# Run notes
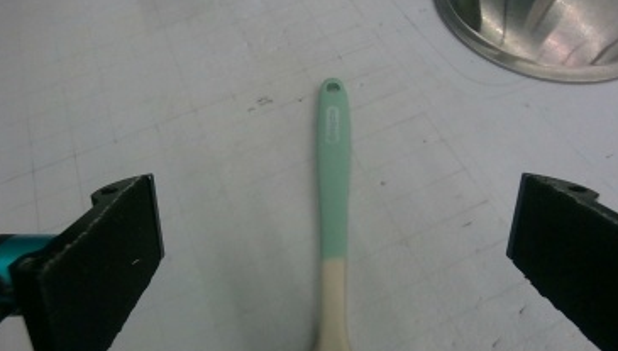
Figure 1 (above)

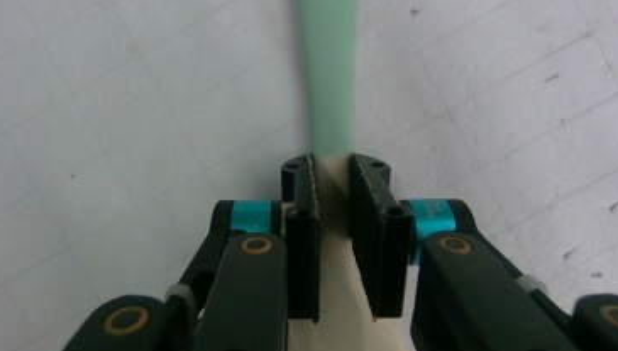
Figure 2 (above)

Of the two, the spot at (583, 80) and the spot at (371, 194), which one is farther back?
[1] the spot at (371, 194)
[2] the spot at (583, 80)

2

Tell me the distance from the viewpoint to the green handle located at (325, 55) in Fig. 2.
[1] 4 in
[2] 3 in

1

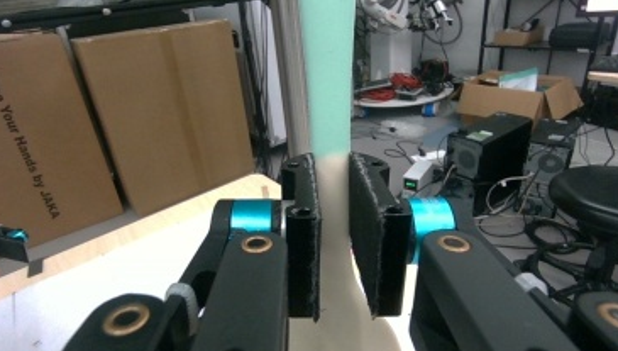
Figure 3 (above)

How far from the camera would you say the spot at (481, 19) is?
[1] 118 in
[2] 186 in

1

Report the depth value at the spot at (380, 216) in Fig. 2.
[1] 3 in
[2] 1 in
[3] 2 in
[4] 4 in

1

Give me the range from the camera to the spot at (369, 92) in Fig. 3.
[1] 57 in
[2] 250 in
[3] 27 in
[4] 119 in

4

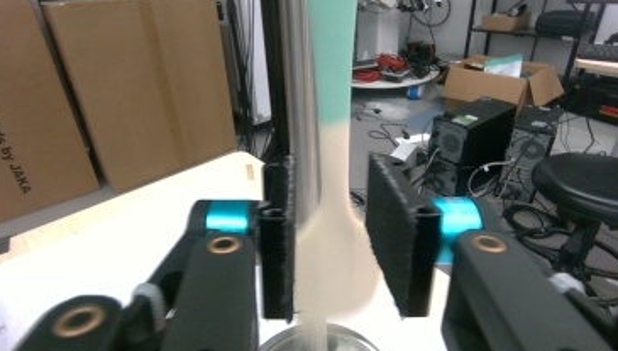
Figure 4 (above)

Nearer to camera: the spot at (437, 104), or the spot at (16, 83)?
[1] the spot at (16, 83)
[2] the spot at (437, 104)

1

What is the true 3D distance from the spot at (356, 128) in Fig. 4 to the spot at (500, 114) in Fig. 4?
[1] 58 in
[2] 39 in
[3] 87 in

2

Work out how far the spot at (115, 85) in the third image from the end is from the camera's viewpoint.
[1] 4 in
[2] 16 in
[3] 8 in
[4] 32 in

1

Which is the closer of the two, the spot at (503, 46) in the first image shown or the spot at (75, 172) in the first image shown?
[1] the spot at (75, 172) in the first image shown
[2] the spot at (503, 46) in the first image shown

1

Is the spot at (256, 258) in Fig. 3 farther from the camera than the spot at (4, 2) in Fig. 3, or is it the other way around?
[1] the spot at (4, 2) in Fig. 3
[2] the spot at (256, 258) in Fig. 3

1

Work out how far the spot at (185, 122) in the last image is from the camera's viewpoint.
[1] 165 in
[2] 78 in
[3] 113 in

2

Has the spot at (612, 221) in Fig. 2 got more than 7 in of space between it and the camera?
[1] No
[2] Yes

1

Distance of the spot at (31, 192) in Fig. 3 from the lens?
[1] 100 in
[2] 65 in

2

